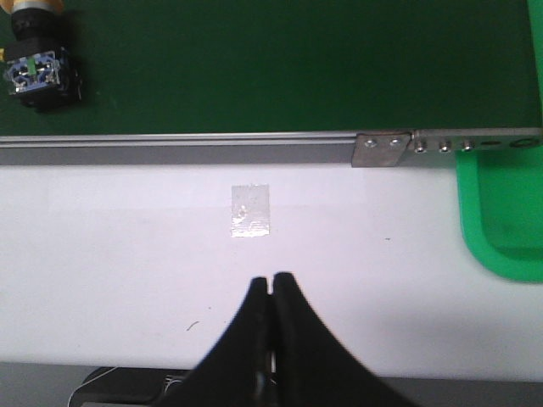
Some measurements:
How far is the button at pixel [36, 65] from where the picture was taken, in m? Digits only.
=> 0.269
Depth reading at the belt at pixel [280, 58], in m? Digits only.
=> 0.280
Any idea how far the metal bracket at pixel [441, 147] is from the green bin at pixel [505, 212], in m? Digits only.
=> 0.088
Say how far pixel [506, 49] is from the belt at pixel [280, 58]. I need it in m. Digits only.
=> 0.142
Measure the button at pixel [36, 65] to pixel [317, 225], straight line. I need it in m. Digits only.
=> 0.221
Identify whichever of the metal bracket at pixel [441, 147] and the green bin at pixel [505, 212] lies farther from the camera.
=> green bin
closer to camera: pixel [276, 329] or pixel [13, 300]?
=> pixel [276, 329]
